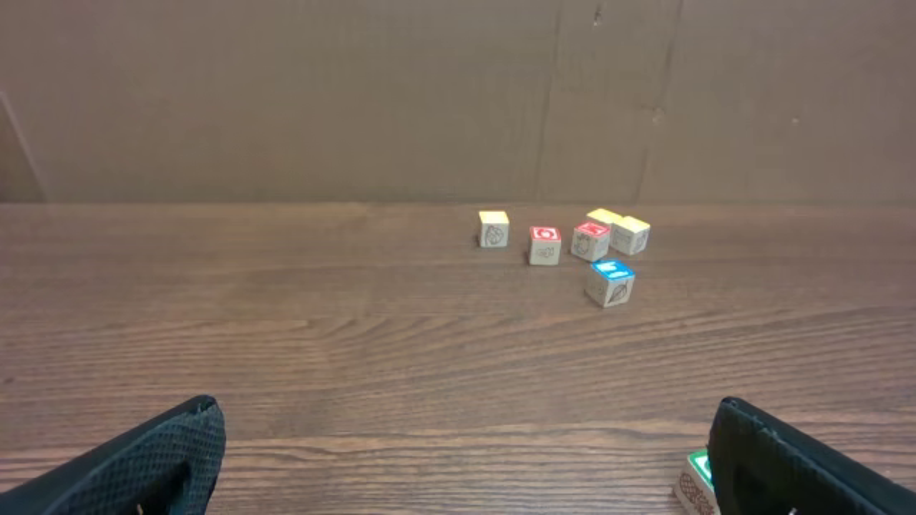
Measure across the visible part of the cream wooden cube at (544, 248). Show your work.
True size ≈ 3.7 cm
Endpoints: (543, 263), (546, 228)
Apparent size = √((546 − 543)² + (263 − 228)²) = 35 px
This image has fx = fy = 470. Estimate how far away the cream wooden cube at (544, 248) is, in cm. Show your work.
Distance from the camera = focal length × true size / apparent size = 470 × 3.7 / 35 = 49.7 cm
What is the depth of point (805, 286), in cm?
46.2
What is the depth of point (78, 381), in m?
0.323
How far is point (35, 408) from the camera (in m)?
0.301
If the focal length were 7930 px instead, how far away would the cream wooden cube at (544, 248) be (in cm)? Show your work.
Distance from the camera = focal length × true size / apparent size = 7930 × 3.7 / 35 = 838.3 cm
